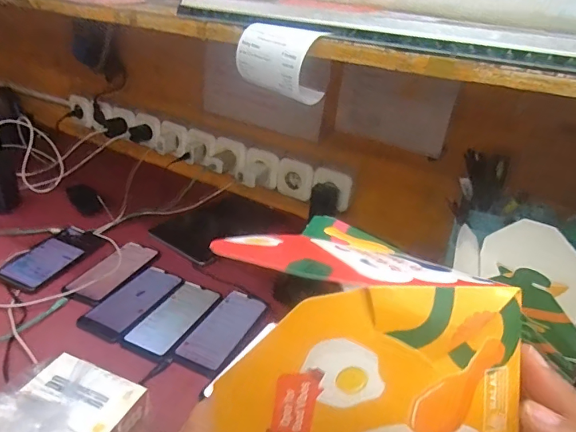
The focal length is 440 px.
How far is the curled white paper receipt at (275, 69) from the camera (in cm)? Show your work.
Edges: (241, 35), (327, 34)
Real size across the view ≈ 8.7 cm
Size in pixels = √((327 - 241)² + (35 - 34)²) = 86 px
Distance from the camera = focal length · real size / size in pixels = 440 · 8.7 / 86 = 44.5 cm
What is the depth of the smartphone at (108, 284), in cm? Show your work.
Edges: (75, 297), (148, 247)
Real size across the view ≈ 15.1 cm
Size in pixels = √((148 - 75)² + (297 - 247)²) = 88 px
Distance from the camera = focal length · real size / size in pixels = 440 · 15.1 / 88 = 75.5 cm
